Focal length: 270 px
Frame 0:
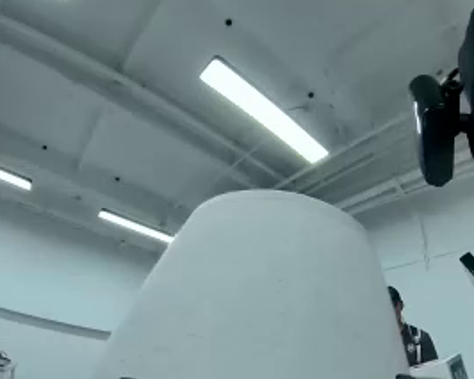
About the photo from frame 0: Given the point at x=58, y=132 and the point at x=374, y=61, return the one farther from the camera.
It's the point at x=58, y=132.

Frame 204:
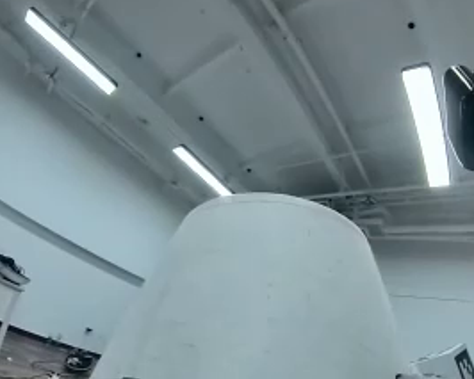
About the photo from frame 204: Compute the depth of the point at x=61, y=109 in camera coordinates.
It's roughly 3.68 meters from the lens.

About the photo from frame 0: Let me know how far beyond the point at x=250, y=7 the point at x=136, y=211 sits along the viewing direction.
Depth difference is 1.82 meters.

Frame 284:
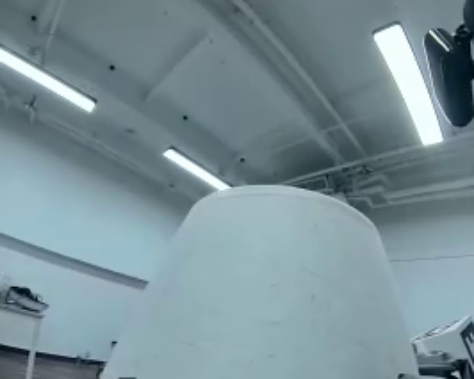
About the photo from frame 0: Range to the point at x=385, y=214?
The camera is 2.91 meters from the point at x=385, y=214.

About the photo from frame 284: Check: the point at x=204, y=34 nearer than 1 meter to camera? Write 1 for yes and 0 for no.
0

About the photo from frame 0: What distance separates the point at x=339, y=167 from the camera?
The point at x=339, y=167 sits about 2.97 meters away.

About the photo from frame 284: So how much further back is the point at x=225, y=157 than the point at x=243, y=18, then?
It's 1.72 meters farther away.

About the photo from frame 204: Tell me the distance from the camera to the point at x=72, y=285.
About 3.51 meters.

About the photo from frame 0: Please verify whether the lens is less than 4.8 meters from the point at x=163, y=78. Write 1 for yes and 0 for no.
1

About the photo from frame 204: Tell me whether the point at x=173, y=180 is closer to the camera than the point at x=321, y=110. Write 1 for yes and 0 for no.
0

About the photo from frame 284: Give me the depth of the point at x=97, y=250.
3.80 meters from the camera.

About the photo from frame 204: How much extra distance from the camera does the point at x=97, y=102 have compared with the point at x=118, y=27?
0.76 meters.

